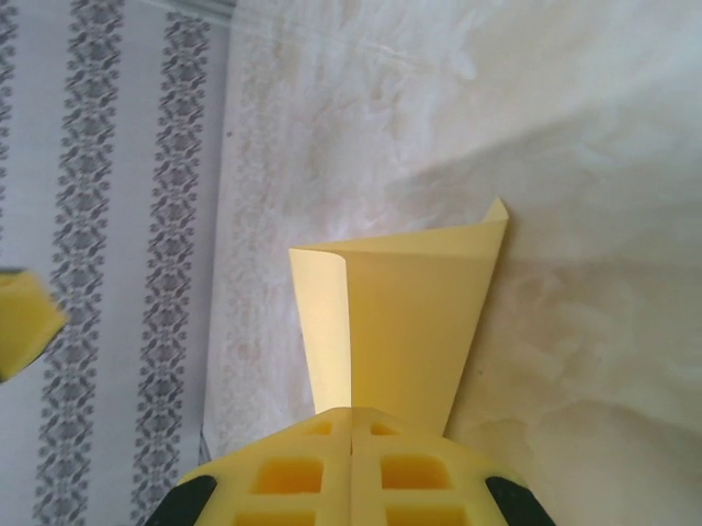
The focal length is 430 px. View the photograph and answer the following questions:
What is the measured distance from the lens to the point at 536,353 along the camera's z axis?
0.118m

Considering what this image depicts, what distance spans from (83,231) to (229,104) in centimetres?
29.6

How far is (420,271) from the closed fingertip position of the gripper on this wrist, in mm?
46

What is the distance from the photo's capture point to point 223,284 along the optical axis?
60.9 centimetres

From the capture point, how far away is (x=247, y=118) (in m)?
0.524

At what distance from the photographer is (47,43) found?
631 millimetres

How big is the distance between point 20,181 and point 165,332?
303 mm

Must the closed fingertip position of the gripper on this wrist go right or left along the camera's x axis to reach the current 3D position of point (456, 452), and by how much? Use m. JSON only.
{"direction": "right", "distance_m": 0.017}

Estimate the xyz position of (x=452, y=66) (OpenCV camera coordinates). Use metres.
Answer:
(0.038, -0.075, 0.161)

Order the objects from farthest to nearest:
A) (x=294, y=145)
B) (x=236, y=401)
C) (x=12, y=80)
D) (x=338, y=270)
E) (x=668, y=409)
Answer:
(x=12, y=80), (x=236, y=401), (x=294, y=145), (x=338, y=270), (x=668, y=409)

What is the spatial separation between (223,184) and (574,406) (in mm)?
637

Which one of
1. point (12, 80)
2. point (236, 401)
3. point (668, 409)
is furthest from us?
point (12, 80)

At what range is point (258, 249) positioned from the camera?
0.427m

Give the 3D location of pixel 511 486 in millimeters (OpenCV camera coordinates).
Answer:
(23, 31, 60)

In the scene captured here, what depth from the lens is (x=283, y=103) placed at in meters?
0.374

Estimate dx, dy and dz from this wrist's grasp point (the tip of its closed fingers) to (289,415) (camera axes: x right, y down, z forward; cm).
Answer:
(-4.5, 7.1, 21.5)

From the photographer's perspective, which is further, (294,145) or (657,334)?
(294,145)

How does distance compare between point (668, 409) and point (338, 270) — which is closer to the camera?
point (668, 409)

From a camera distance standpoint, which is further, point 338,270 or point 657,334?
point 338,270

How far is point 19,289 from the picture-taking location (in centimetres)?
18.5

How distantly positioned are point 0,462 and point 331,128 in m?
0.714

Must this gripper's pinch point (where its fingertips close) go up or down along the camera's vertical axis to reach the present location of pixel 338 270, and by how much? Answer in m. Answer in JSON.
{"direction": "up", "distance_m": 0.035}

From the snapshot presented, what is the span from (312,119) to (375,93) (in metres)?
0.098

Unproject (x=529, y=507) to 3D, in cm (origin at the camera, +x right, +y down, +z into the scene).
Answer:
(2.3, 3.1, 5.6)

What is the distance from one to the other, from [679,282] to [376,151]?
0.487 feet

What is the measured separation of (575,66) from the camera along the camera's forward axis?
11.3 cm

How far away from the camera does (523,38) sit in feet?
0.426
